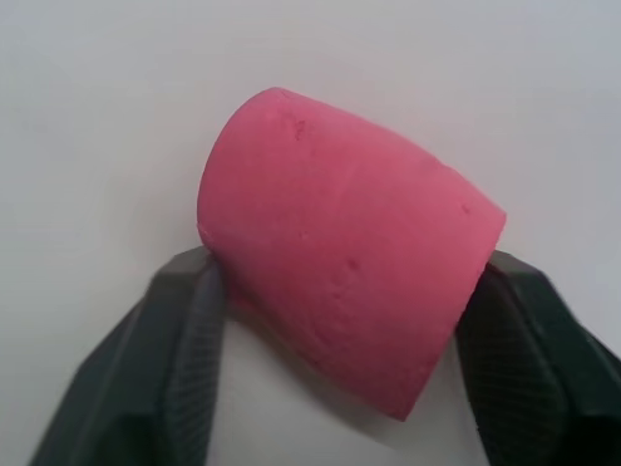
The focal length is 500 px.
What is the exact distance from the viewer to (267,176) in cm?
8.2

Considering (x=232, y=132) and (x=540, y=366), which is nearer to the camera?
(x=540, y=366)

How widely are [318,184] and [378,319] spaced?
0.076 feet

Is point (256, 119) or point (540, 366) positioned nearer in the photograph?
point (540, 366)

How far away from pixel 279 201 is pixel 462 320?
0.038 metres

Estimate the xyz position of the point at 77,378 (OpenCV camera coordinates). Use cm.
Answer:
(-3.1, 1.9, 6.6)

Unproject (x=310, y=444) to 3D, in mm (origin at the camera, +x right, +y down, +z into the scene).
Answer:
(0, 38, 89)

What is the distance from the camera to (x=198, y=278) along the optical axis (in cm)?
7.4

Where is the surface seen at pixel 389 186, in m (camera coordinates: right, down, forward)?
(0.012, -0.007, 0.077)

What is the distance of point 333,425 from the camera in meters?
0.090

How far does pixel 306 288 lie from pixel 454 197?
0.089 feet

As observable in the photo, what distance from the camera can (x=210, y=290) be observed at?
0.080m

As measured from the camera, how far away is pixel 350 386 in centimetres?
8.1

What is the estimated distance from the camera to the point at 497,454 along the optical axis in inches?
2.85

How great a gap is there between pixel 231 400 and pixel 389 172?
50 mm

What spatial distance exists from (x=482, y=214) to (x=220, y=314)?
0.153ft

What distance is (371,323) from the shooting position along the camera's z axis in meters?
0.075

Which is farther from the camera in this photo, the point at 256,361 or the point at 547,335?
the point at 256,361

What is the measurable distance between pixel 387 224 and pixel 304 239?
13mm

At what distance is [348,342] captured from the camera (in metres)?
0.078

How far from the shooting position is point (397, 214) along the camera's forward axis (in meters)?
0.075
